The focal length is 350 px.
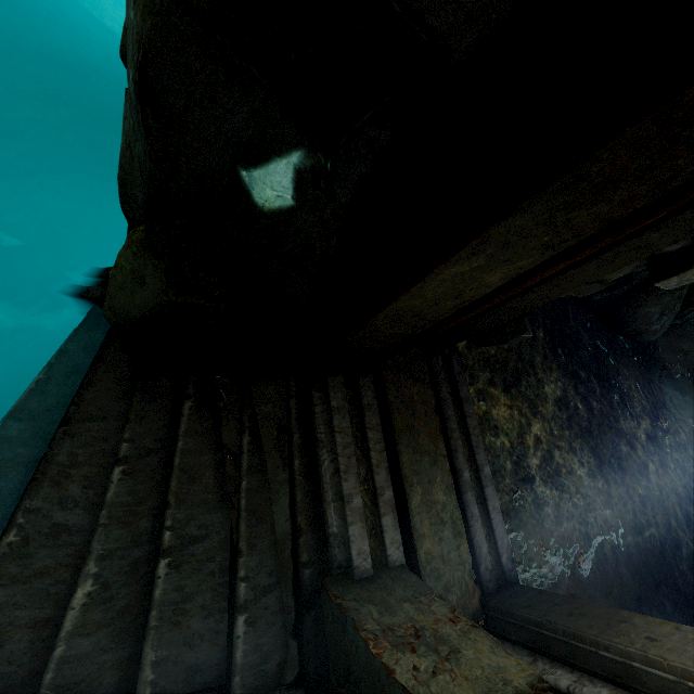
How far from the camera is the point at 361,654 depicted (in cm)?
211

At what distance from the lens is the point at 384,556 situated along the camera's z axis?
2854 mm

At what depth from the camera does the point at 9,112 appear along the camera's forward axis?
4.85 metres

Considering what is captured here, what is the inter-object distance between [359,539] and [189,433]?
6.00ft

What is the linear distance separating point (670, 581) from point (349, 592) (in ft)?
16.4

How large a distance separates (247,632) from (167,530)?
1.04 metres

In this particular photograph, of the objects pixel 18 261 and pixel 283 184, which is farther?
pixel 18 261

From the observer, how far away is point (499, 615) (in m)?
2.94

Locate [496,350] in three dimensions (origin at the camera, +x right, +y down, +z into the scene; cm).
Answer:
(186, 5, 434)

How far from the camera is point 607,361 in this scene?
6.25 metres

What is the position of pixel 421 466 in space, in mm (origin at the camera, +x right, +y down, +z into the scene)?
(700, 1130, 3271)

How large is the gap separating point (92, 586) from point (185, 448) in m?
1.23

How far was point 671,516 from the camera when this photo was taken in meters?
5.25

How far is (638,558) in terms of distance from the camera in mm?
4473

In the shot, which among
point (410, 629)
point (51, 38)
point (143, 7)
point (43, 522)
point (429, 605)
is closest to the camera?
point (143, 7)

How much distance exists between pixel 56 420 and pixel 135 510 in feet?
4.31

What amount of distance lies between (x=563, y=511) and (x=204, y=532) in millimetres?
3971

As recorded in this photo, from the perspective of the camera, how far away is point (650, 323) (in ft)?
21.2

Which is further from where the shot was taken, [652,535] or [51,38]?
[51,38]

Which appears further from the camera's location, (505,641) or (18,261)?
(18,261)

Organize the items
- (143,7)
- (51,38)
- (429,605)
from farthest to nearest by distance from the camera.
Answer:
(51,38)
(429,605)
(143,7)

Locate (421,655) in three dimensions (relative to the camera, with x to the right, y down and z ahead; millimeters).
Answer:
(428, 1776, 1998)

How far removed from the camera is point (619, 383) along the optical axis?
6152 millimetres
